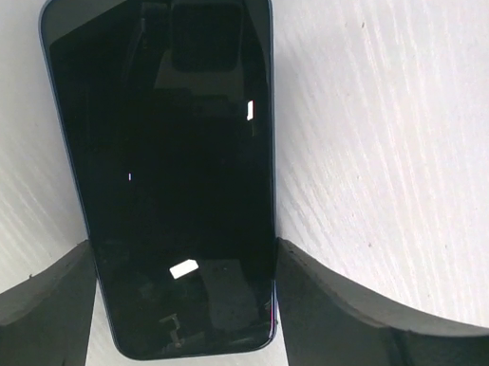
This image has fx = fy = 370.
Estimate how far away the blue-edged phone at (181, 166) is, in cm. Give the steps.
True size ≈ 7.1 cm
Edges: (74, 176), (274, 158)
Size in pixels = √((274 - 74)² + (176 - 158)²) = 201 px
Depth = focal length × true size / size in pixels = 370 × 7.1 / 201 = 13.1 cm
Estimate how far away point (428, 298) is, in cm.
16.2
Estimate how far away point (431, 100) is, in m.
0.124
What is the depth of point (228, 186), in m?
0.135
